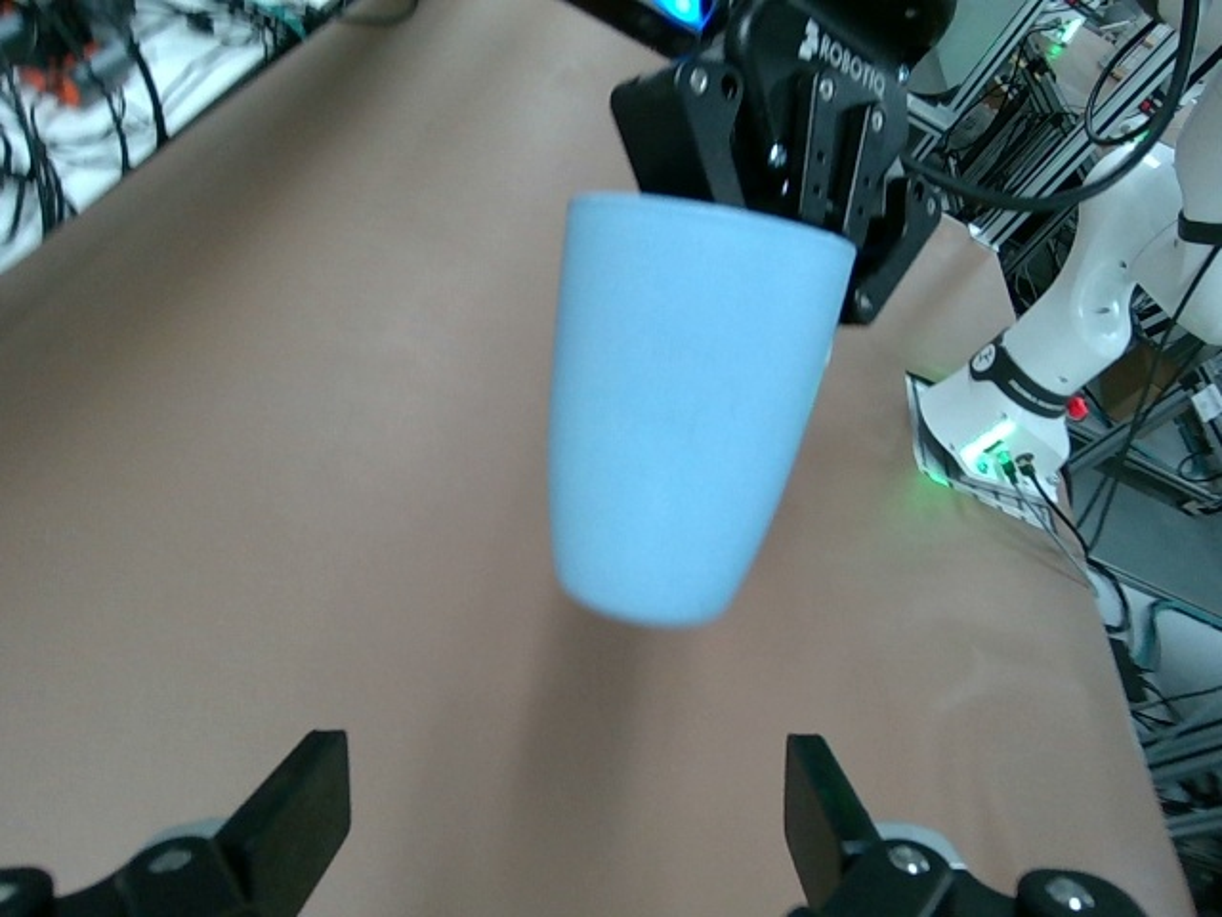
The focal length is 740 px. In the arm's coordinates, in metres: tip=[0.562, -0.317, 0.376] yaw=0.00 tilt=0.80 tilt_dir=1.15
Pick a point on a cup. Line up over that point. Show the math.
Cup: at (697, 314)
Spot straight below the gripper: (371, 908)
Offset right in the picture ≈ 0.014 m
Offset up in the picture ≈ 0.090 m
Picture right, in the arm's axes = (cos(yaw), sin(yaw)) = (cos(0.00), sin(0.00)) = (1.000, 0.000)
Picture up, in the arm's axes = (-sin(yaw), cos(yaw)) = (0.000, 1.000)
Move = offset right · picture right + offset up · picture up = 0.014 · (1.000, 0.000) + 0.090 · (0.000, 1.000) = (0.014, 0.090) m
Target = tip + move = (0.562, -0.317) + (0.014, 0.090) = (0.576, -0.227) m
Distance to move = √(0.014² + 0.090²) = 0.091 m
Already lined up (within 0.02 m)? 0.091 ≥ 0.02, so no
